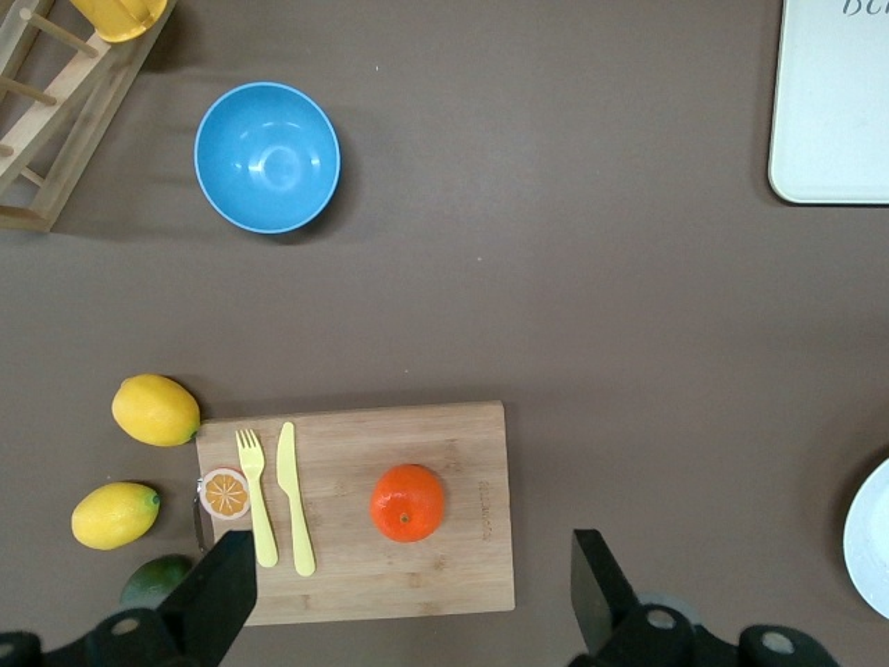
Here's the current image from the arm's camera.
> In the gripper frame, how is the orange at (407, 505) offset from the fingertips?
30 millimeters to the left, 128 millimeters down and 343 millimeters forward
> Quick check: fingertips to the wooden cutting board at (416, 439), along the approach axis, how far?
~399 millimeters
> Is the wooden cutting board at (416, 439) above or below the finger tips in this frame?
Above
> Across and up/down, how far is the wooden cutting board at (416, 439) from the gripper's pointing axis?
25 millimeters to the left and 79 millimeters down
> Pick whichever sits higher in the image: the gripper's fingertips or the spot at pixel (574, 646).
The gripper's fingertips
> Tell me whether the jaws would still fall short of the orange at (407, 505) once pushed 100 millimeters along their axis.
Yes
